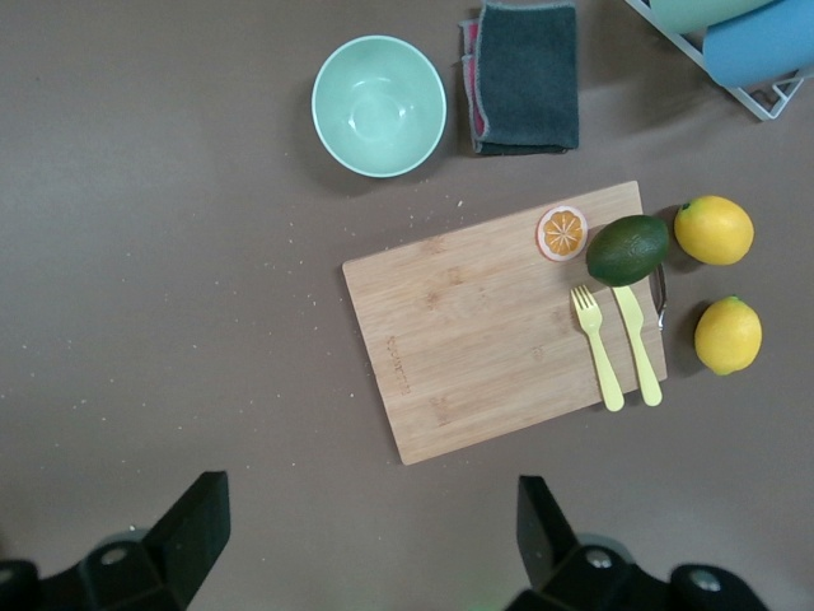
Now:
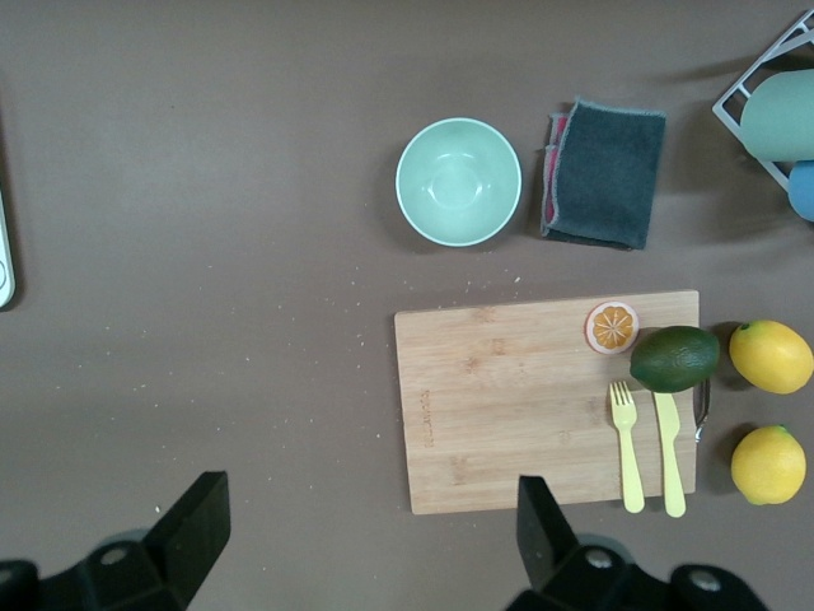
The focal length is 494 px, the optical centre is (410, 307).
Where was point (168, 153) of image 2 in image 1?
[47, 135]
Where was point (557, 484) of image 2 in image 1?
[539, 401]
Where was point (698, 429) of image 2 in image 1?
[660, 317]
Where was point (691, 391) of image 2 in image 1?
[647, 281]
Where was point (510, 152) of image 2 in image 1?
[427, 65]
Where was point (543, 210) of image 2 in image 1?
[472, 125]
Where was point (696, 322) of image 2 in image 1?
[640, 211]
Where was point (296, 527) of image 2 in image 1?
[288, 509]
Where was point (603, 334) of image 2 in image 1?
[555, 241]
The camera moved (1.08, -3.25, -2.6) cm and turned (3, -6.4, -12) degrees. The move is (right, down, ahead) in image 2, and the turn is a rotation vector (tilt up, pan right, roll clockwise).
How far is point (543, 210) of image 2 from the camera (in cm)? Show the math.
Match in image 1: (472, 125)
Lens distortion: small
Corrected for the turn = (472, 125) rotated by (-3, 6.4, 12) degrees = (562, 172)
Disparity in y = 172 - 210 = -38 px
Pixels from centre = 172 - 307 = -135 px
Depth = (focal length × move down - pixels from centre × move ahead) / disparity = (494 × (-3.25) - (-135) × (-2.6)) / (-38) = (-1605.5 - 351) / (-38) = -1956.5 / (-38) = 51.5 cm
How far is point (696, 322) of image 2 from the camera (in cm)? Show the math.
Match in image 1: (640, 211)
Lens distortion: small
Corrected for the turn = (640, 211) rotated by (-3, 6.4, 12) degrees = (722, 291)
Disparity in y = 291 - 322 = -31 px
Pixels from centre = 291 - 307 = -16 px
Depth = (focal length × move down - pixels from centre × move ahead) / disparity = (494 × (-3.25) - (-16) × (-2.6)) / (-31) = (-1605.5 - 41.6) / (-31) = -1647.1 / (-31) = 53.1 cm
